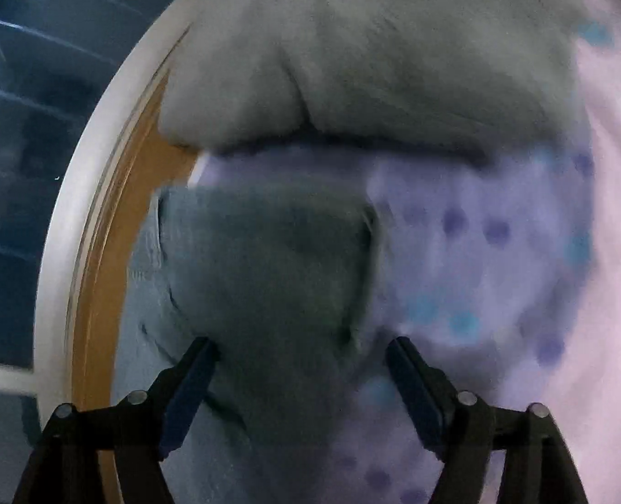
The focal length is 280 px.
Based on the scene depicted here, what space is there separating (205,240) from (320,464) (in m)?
0.135

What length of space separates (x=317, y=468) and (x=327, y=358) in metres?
0.062

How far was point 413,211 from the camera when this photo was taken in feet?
0.415

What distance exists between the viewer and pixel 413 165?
0.427 feet

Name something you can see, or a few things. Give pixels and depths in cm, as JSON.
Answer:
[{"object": "bedsheet", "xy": [499, 243], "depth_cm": 10.1}]

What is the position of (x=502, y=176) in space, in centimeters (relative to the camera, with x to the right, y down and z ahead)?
(8.9, -3.5, 10.4)

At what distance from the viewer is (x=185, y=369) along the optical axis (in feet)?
0.290

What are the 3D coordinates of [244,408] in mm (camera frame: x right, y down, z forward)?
(-34, 82, 127)

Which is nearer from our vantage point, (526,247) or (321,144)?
(526,247)

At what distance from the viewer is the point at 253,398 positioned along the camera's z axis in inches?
4.97

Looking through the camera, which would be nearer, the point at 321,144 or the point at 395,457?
the point at 395,457

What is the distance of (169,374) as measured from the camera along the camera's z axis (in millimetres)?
83

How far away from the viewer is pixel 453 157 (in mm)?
119

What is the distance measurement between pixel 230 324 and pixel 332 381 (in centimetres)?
5.8

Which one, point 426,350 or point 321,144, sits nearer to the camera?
point 426,350

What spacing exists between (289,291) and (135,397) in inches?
3.16

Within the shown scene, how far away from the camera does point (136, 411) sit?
6.0 cm

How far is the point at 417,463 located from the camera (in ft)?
0.303
